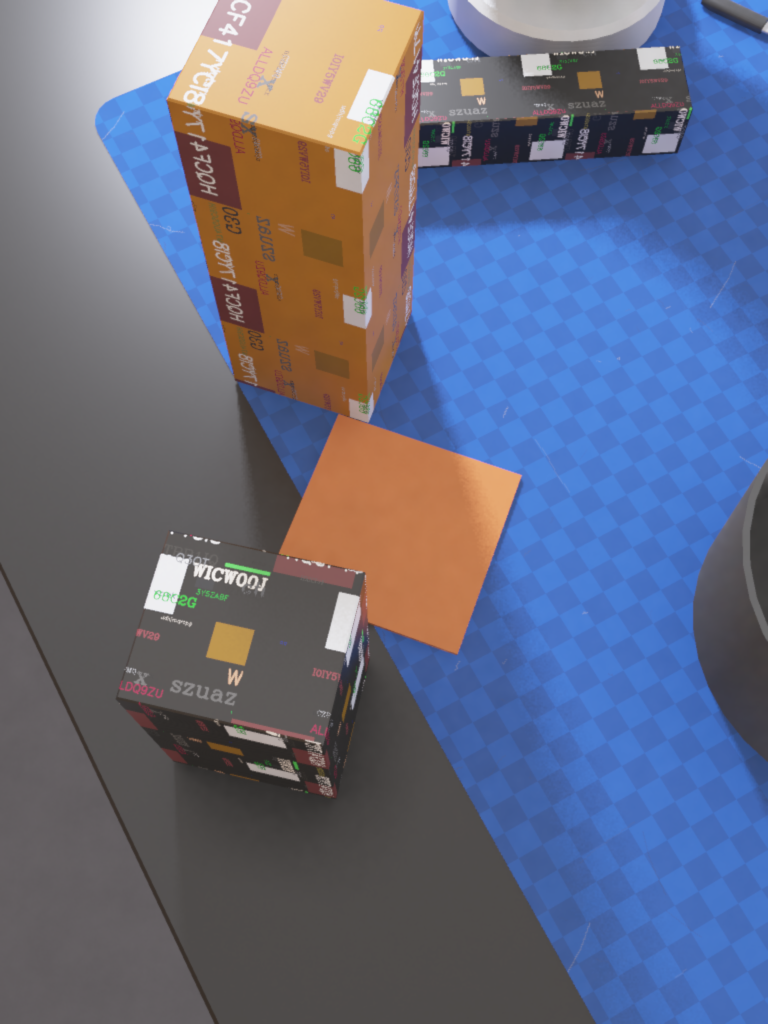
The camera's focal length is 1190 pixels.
Input: Nearer to camera: the spot at [761, 585], or the box at pixel [306, 188]? Answer in a sentence.
Output: Of the two, the spot at [761, 585] and the box at pixel [306, 188], the one nearest the camera is the box at pixel [306, 188].
Input: how far past the spot at [406, 63] is the spot at [510, 89], depth-wise
[inches] Answer in a sentence.
Output: The offset in depth of the spot at [510, 89] relative to the spot at [406, 63] is 8.1 inches.
Input: Work out how far the spot at [214, 675] is from the camera's viewpoint. [inches] Answer in a sentence.
Output: In camera coordinates, the spot at [214, 675] has a depth of 17.1 inches.
Input: Which sits in front relative to the camera, the tile at pixel [404, 527] or the spot at [273, 19]? Answer in a sentence.
Output: For the tile at pixel [404, 527] versus the spot at [273, 19], closer to the camera is the spot at [273, 19].
Input: Camera distance of the spot at [406, 626]? [inches] Answer in a sentence.
Output: In camera coordinates, the spot at [406, 626] has a depth of 22.5 inches.
Input: From where this photo was taken, how far away is the spot at [457, 60]? [inches] Answer in a sentence.
Output: The spot at [457, 60] appears at a camera distance of 25.8 inches.
Input: Determine the distance from the box at pixel [306, 188] to the tile at pixel [404, 527]. [inches] Answer in a sentence.
Output: Between the box at pixel [306, 188] and the tile at pixel [404, 527], the distance is 7.8 inches.
